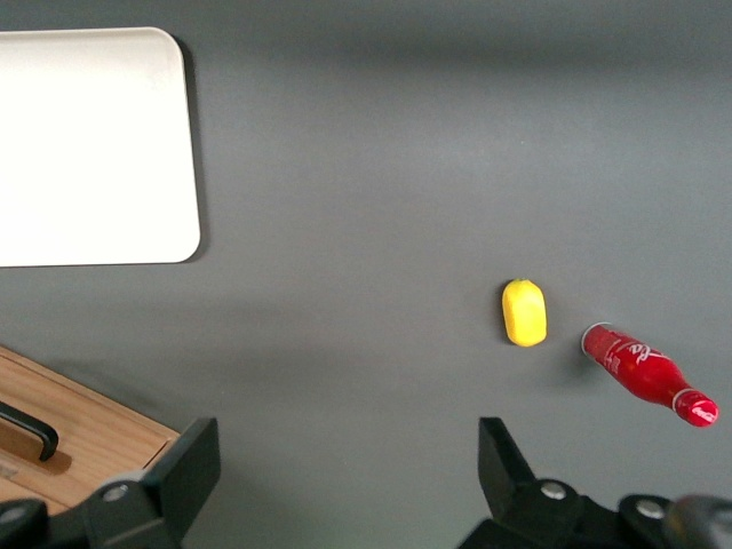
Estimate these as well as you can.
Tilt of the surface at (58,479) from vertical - 19°
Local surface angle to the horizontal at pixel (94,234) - 0°
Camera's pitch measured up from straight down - 11°
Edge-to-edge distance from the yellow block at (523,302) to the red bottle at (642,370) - 6.5cm
